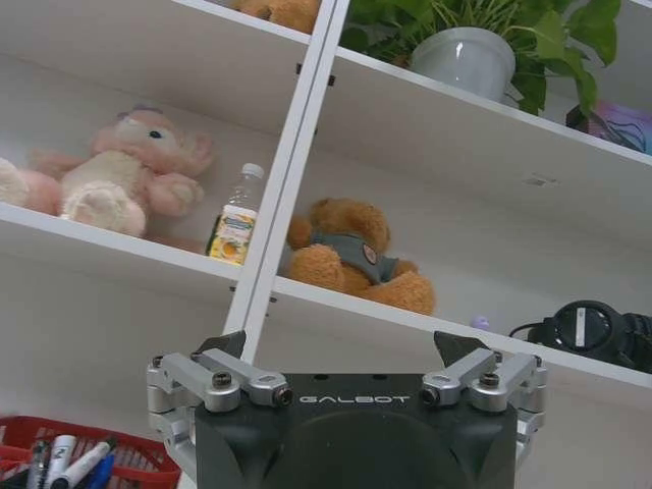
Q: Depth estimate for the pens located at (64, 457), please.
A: 15.2in
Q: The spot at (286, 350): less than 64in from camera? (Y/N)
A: Y
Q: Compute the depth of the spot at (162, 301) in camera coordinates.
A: 25.2in
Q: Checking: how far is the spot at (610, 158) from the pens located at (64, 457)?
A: 32.5in
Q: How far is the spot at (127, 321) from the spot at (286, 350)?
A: 10.0in
